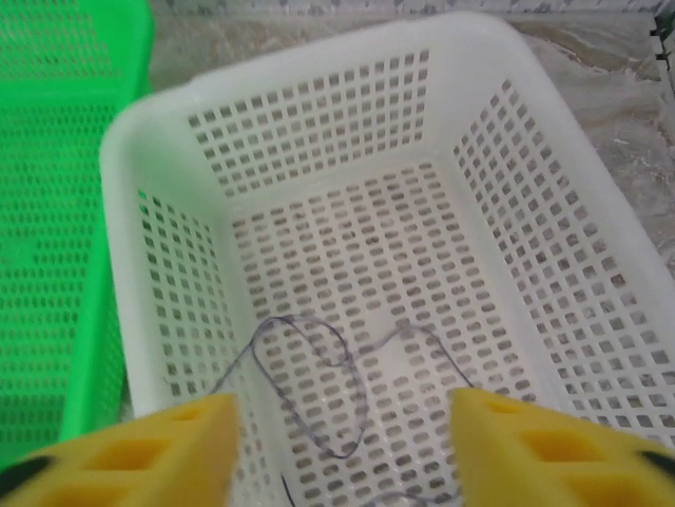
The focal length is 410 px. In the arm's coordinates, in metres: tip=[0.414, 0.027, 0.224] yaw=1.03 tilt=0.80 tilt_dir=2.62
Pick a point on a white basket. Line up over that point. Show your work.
White basket: pixel (381, 179)
Going straight down, the gripper lands at: (350, 408)
Offset right in the picture ≈ 0.031 m
Offset up in the picture ≈ 0.174 m
Picture right, in the arm's axes = (cos(yaw), sin(yaw)) = (cos(1.03), sin(1.03)) = (0.515, 0.857)
Picture up, in the arm's axes = (-sin(yaw), cos(yaw)) = (-0.857, 0.515)
Move = offset right · picture right + offset up · picture up = 0.031 · (0.515, 0.857) + 0.174 · (-0.857, 0.515) = (-0.133, 0.116) m
Goal = tip + move = (0.414, 0.027) + (-0.133, 0.116) = (0.281, 0.143) m
Distance to move = √((-0.133)² + 0.116²) = 0.176 m
Already lined up (within 0.02 m)? 0.176 ≥ 0.02, so no
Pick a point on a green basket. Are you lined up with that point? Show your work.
Green basket: pixel (74, 55)
Going straight down, the gripper lands at: (350, 408)
Offset right in the picture ≈ -0.224 m
Offset up in the picture ≈ 0.281 m
Picture right, in the arm's axes = (cos(yaw), sin(yaw)) = (cos(1.03), sin(1.03)) = (0.515, 0.857)
Picture up, in the arm's axes = (-sin(yaw), cos(yaw)) = (-0.857, 0.515)
Move = offset right · picture right + offset up · picture up = -0.224 · (0.515, 0.857) + 0.281 · (-0.857, 0.515) = (-0.356, -0.047) m
Goal = tip + move = (0.414, 0.027) + (-0.356, -0.047) = (0.058, -0.020) m
Distance to move = √((-0.356)² + (-0.047)²) = 0.359 m
Lined up (within 0.02 m)? 0.359 ≥ 0.02, so no
